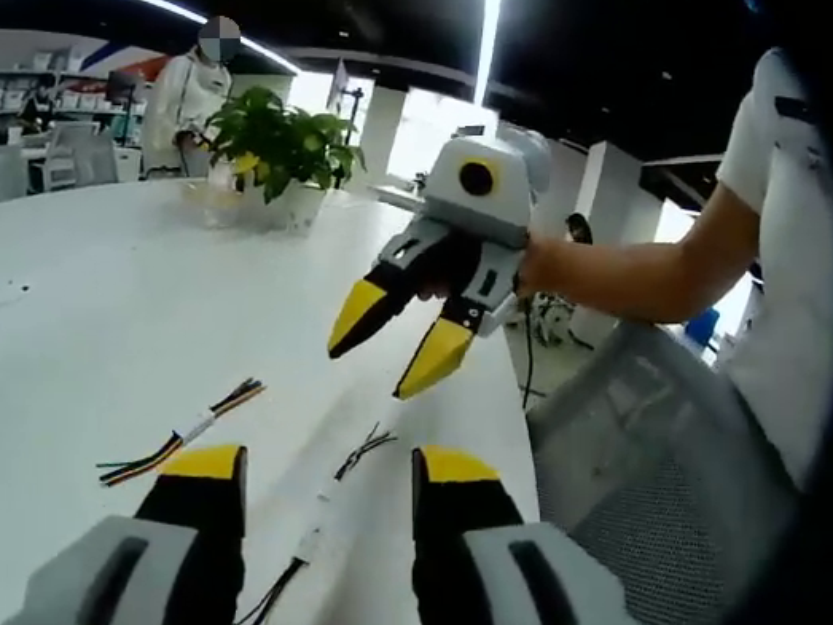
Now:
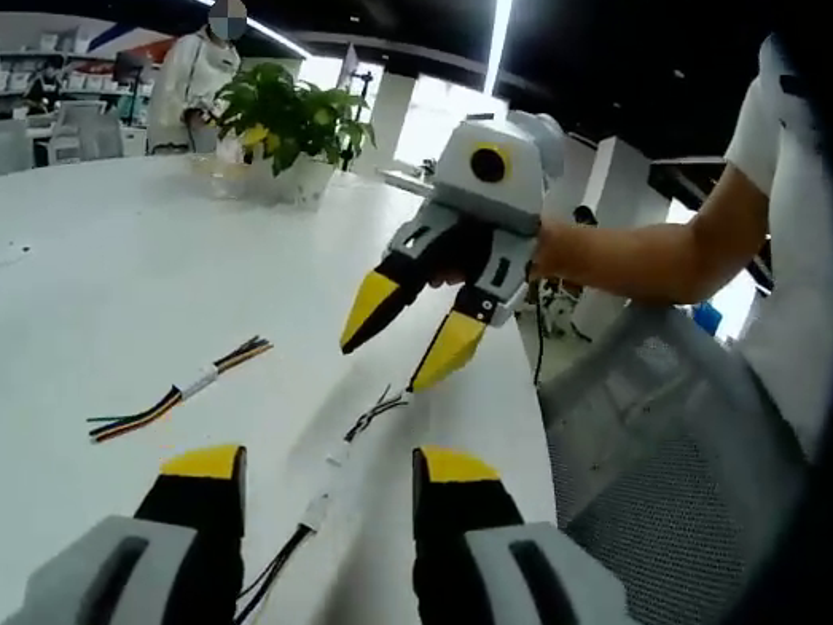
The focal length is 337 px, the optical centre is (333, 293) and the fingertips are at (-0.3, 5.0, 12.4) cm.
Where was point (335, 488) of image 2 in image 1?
[325, 522]
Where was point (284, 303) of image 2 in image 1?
[275, 335]
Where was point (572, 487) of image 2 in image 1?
[556, 510]
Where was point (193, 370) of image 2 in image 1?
[191, 416]
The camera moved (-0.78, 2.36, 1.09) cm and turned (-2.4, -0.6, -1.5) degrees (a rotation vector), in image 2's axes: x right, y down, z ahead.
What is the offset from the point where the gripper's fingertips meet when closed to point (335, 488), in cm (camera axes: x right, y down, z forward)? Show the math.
Same point in image 1: (325, 522)
Lens distortion: too large to triangulate
Estimated depth ≈ 16.8 cm
Right of the camera ≈ 0.1 cm
Down from the camera ≈ 11.0 cm
Offset = (right, down, depth) - fingertips = (0.1, 11.0, 16.8) - (-0.3, 5.0, 12.4) = (0.4, 6.0, 4.4) cm
Would the fingertips close on that exact spot? no
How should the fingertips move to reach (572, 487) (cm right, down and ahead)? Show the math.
Same point in image 1: (556, 510)
Lens distortion: too large to triangulate
Estimated depth ≈ 19.5 cm
Right of the camera ≈ 20.3 cm
Down from the camera ≈ 16.3 cm
Offset = (right, down, depth) - fingertips = (20.3, 16.3, 19.5) - (-0.3, 5.0, 12.4) = (20.6, 11.3, 7.1) cm
Would the fingertips close on that exact spot? no
